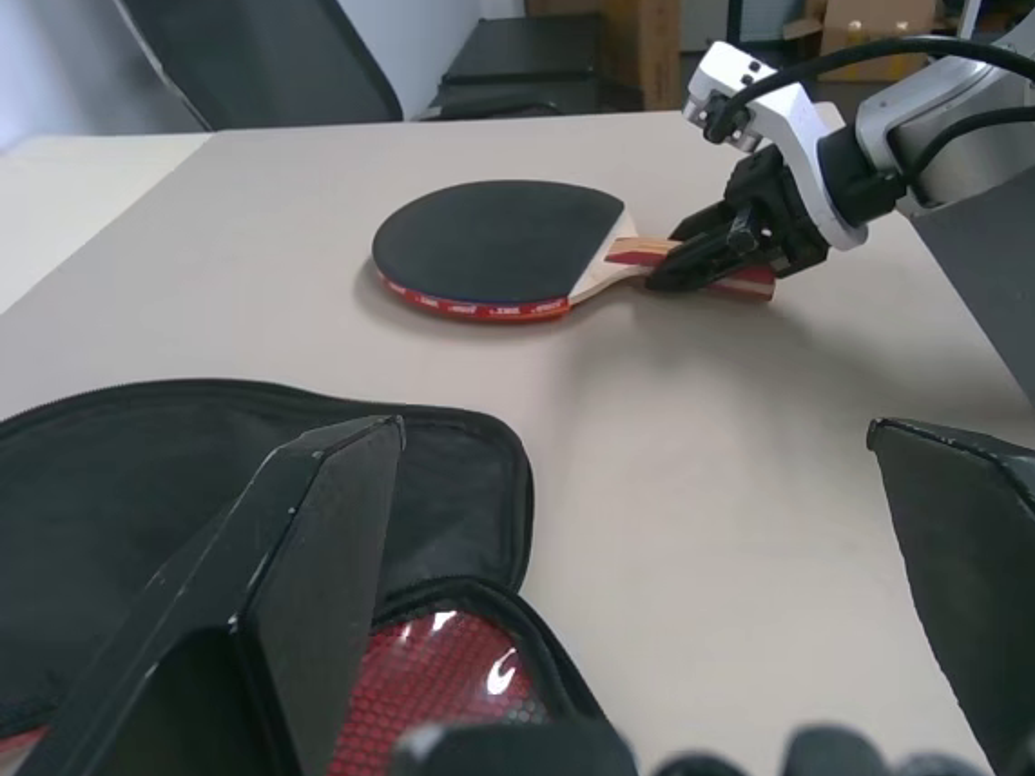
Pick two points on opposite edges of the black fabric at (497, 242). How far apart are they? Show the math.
Actual span ≈ 16.4 cm
Edge pixels: (374, 242), (602, 242)
Span in pixels = 602 - 374 = 228 px
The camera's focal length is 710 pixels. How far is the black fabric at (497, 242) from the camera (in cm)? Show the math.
Depth = focal length × actual span / span in pixels = 710 × 16.4 / 228 = 51.1 cm
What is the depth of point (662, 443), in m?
0.333
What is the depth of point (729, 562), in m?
0.276
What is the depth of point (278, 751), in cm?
6.3
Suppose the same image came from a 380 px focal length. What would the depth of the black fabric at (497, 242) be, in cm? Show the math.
Depth = focal length × actual span / span in pixels = 380 × 16.4 / 228 = 27.3 cm
